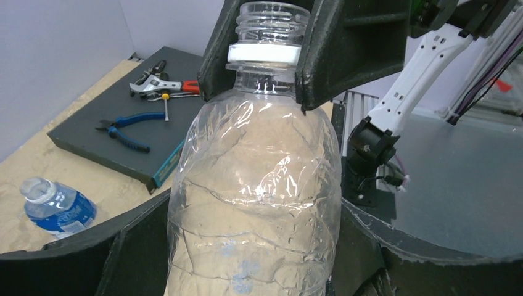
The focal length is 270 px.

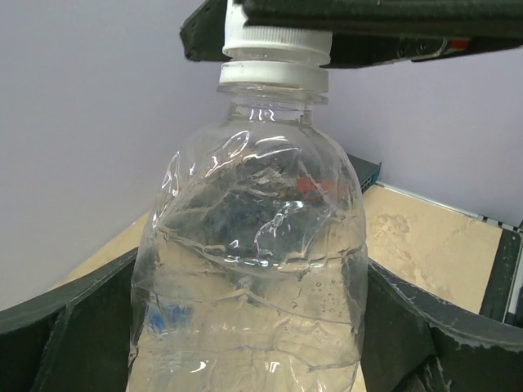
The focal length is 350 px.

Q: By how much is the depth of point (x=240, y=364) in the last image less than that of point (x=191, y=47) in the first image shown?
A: 75.0 centimetres.
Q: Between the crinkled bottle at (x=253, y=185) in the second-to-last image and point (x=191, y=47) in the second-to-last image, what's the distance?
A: Around 87.0 centimetres.
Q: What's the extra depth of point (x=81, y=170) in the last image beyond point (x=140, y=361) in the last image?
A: Around 56.9 centimetres.
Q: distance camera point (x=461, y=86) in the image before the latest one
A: Around 71.1 centimetres.
